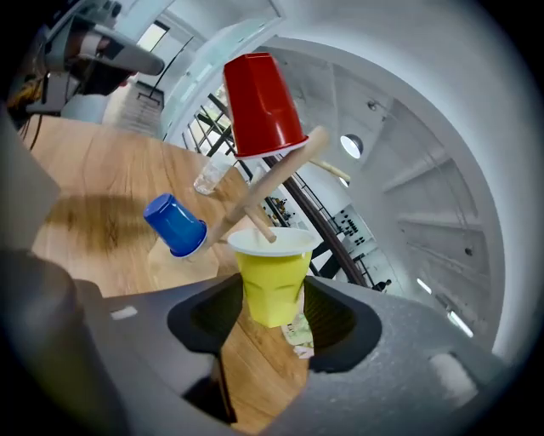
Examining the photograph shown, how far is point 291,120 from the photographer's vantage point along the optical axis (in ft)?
0.276

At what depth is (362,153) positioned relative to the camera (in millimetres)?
3966

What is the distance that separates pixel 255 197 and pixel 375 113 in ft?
12.994

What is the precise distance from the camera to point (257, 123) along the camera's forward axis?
3.17 inches

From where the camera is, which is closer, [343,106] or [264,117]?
[264,117]

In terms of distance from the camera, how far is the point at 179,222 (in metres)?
0.147

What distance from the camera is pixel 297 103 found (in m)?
3.910

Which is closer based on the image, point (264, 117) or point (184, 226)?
point (264, 117)

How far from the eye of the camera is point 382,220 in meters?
4.830

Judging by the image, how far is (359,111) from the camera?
250.2 centimetres

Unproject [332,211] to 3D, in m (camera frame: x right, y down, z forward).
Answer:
(3.003, -0.060, 5.995)

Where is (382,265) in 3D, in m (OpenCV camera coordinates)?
(5.485, 2.597, 4.914)

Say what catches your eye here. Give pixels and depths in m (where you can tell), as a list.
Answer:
- yellow cup (271, 281)
- mug tree (263, 190): 0.141 m

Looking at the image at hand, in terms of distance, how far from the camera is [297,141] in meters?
0.091

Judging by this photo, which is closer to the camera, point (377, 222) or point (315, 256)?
point (315, 256)

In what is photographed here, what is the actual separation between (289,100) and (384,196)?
22.500ft

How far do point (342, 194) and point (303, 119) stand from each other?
3.778 meters

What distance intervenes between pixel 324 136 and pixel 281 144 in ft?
0.185
